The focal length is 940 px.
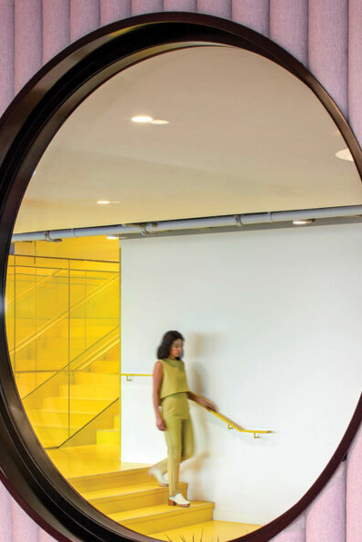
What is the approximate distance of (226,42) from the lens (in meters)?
2.72

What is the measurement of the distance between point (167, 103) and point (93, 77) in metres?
0.28

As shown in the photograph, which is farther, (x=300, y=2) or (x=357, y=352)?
(x=357, y=352)

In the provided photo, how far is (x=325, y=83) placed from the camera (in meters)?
2.37

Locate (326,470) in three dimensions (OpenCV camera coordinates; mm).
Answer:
(359, 494, 2299)

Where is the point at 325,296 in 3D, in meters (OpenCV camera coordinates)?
(0.55, 0.10, 3.59)

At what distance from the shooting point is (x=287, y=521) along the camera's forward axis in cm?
238

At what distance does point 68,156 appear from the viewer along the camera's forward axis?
3322 millimetres

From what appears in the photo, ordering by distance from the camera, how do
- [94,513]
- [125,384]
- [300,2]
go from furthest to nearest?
[125,384], [94,513], [300,2]

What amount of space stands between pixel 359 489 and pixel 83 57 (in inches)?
61.5

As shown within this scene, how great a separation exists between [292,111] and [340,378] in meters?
1.05

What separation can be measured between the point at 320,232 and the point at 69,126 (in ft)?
3.11

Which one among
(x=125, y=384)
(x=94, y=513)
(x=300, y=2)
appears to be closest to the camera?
(x=300, y=2)

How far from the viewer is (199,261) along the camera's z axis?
138 inches

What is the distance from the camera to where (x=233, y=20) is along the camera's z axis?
2551 millimetres

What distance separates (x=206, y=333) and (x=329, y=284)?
506 millimetres

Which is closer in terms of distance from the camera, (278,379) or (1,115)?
(1,115)

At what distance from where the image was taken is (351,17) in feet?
7.68

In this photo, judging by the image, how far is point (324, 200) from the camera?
326cm

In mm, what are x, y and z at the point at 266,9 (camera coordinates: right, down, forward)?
(221, -682, 2513)

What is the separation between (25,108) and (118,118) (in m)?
0.35

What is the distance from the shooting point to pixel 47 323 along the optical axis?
3.60 m
